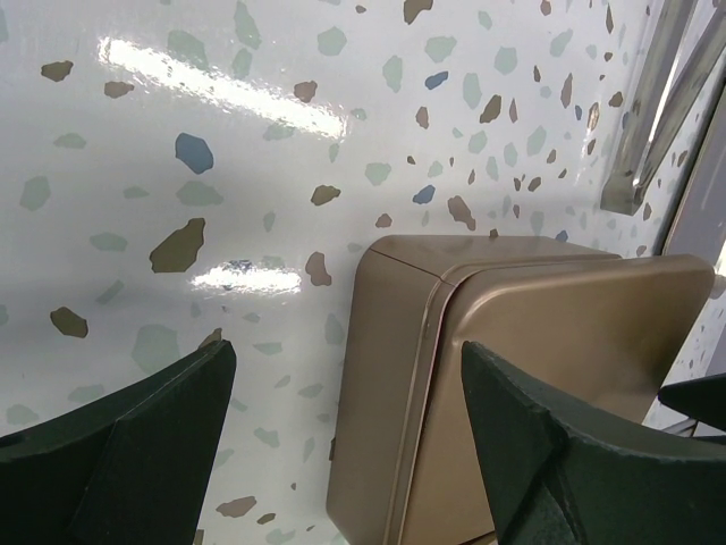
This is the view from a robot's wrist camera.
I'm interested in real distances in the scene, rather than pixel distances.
the spot at (457, 206)–the spot at (82, 430) distance:
21.6 centimeters
the spot at (243, 261) minus the spot at (82, 430) depth:
11.1 centimeters
the spot at (236, 75) observed depth:
16.5 centimeters
measured depth of the spot at (457, 206):
25.5 centimeters
